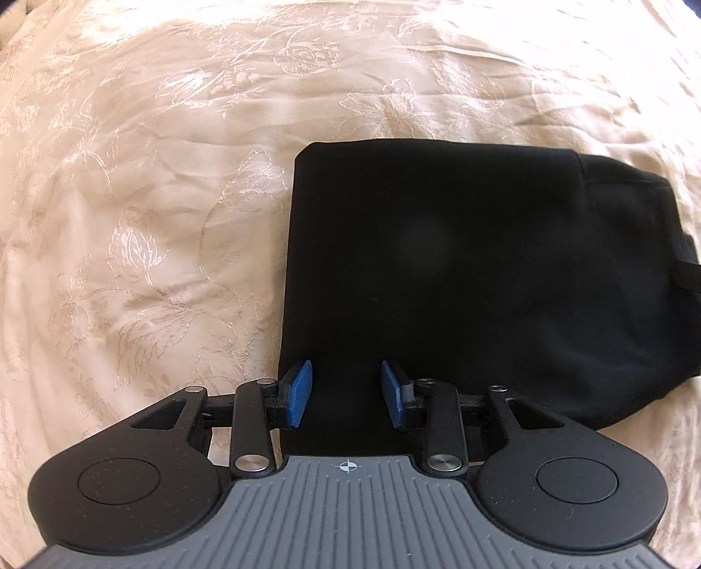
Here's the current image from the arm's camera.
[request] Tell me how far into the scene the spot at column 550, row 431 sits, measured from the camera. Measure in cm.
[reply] Roughly 6.3 cm.
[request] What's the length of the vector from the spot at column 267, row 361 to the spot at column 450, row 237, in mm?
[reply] Just about 108 mm.
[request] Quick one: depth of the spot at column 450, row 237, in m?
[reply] Roughly 0.149 m.
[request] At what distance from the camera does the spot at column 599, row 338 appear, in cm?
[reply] Maybe 14.0 cm.
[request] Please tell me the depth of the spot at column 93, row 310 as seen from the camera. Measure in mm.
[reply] It's roughly 167 mm from the lens.
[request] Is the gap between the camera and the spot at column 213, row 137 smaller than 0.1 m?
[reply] Nope.
